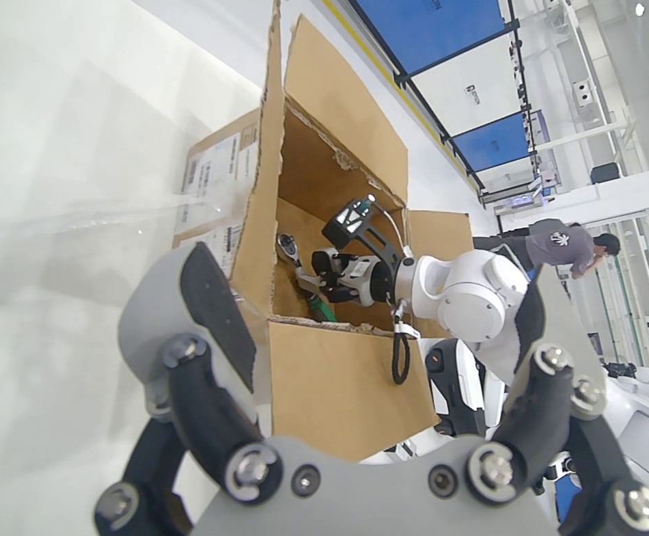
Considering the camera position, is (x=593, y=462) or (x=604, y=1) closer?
(x=593, y=462)

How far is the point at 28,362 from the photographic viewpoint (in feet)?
0.948

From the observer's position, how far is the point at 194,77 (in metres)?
0.454

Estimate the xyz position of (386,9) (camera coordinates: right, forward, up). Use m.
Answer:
(0.433, 2.217, 1.900)

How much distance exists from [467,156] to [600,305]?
420.6cm

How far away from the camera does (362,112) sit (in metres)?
0.454

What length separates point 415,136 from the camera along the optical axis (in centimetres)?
310.9

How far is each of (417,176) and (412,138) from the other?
1.264 ft

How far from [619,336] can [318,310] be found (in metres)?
7.336

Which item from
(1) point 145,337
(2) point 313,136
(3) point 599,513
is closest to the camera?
(3) point 599,513

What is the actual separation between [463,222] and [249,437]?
0.584m

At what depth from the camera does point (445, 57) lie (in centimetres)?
261.5

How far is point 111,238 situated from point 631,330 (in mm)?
7626

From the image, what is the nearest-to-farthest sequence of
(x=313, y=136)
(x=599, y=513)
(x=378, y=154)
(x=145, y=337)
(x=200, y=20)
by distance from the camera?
(x=599, y=513), (x=145, y=337), (x=313, y=136), (x=378, y=154), (x=200, y=20)

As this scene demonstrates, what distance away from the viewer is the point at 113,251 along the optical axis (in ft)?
1.151

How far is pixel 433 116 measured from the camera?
341.5cm

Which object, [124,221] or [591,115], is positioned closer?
[124,221]

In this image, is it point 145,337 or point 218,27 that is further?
point 218,27

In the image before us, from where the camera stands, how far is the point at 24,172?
0.302 metres

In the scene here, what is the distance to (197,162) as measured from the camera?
1.345 feet

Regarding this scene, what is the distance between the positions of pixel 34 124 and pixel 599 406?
0.437m

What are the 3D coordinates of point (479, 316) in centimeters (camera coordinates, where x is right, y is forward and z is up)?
(16.6, 33.3, -5.3)

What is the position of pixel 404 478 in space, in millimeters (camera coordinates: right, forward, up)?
(14, 59, -38)
